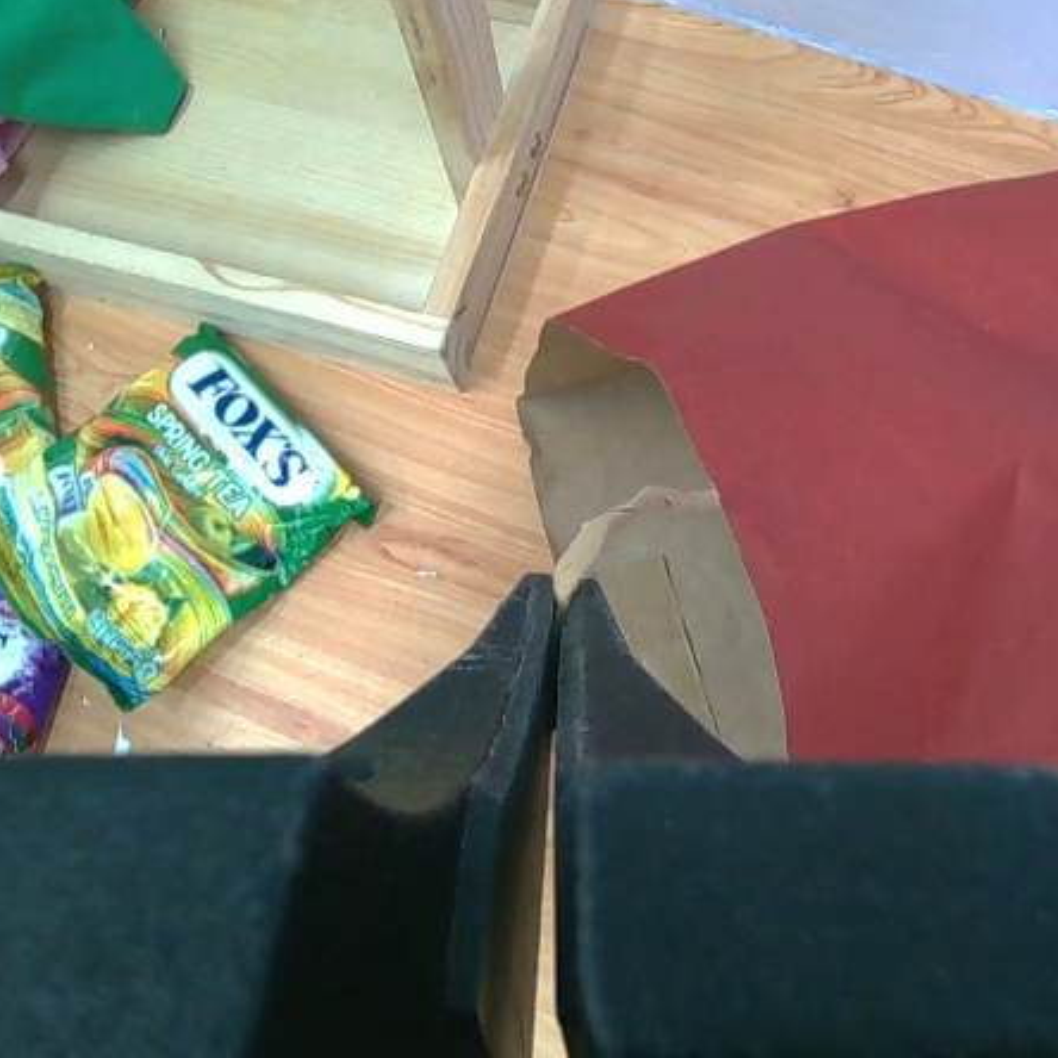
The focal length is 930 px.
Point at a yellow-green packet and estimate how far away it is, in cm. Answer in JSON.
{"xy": [191, 499], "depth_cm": 42.5}
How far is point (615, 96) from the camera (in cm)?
51.4
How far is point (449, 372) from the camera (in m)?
0.443
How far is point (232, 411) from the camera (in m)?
0.441
